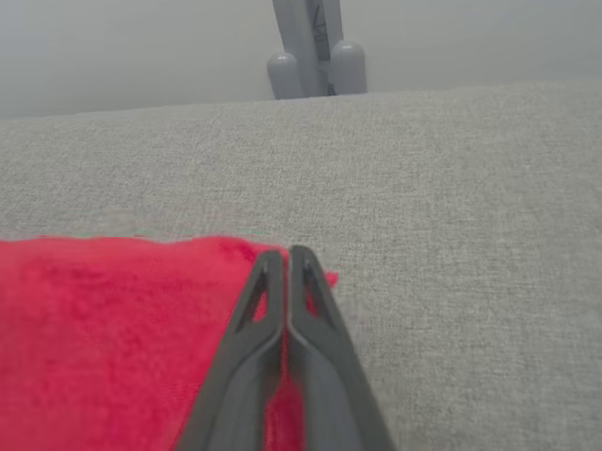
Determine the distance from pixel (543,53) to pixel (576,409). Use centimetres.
46.4 cm
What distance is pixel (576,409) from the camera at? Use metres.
0.130 m
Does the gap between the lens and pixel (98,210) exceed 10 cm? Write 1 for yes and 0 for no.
1
